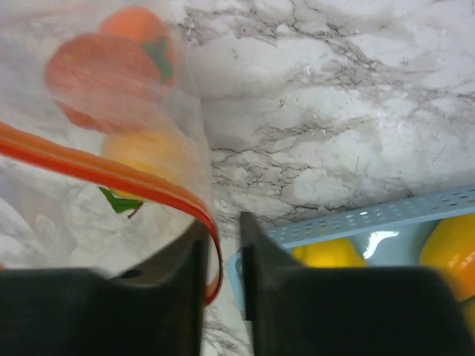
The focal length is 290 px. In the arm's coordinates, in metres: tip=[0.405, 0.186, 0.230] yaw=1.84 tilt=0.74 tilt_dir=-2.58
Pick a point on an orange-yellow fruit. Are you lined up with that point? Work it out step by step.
Orange-yellow fruit: at (449, 248)
Going straight down, the gripper lands at: (276, 163)
Error right in the picture ≈ 0.172 m
Error up in the picture ≈ -0.070 m
Picture right, in the arm's axes = (cos(yaw), sin(yaw)) = (cos(1.84), sin(1.84)) = (-0.266, 0.964)
Picture up, in the arm's axes = (-sin(yaw), cos(yaw)) = (-0.964, -0.266)
Move = error right × picture right + error up × picture up = 0.172 × (-0.266, 0.964) + (-0.070) × (-0.964, -0.266) = (0.022, 0.184) m
New position = tip + move = (0.405, 0.186) + (0.022, 0.184) = (0.427, 0.370) m
Length of the move = √(0.022² + 0.184²) = 0.185 m
Lined up (within 0.02 m)? 0.185 ≥ 0.02, so no
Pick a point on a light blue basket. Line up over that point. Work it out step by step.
Light blue basket: at (413, 218)
Going straight down, the gripper lands at: (276, 163)
Error right in the picture ≈ 0.128 m
Error up in the picture ≈ -0.034 m
Picture right, in the arm's axes = (cos(yaw), sin(yaw)) = (cos(1.84), sin(1.84)) = (-0.266, 0.964)
Picture up, in the arm's axes = (-sin(yaw), cos(yaw)) = (-0.964, -0.266)
Move = error right × picture right + error up × picture up = 0.128 × (-0.266, 0.964) + (-0.034) × (-0.964, -0.266) = (-0.001, 0.132) m
New position = tip + move = (0.405, 0.186) + (-0.001, 0.132) = (0.404, 0.318) m
Length of the move = √((-0.001)² + 0.132²) = 0.132 m
Lined up before moving (within 0.02 m)? 0.132 ≥ 0.02, so no
